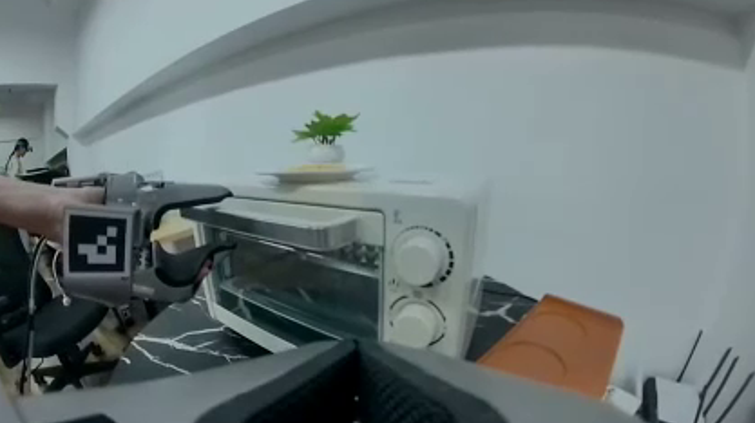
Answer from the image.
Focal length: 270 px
one of the knobs real width - 2 inches
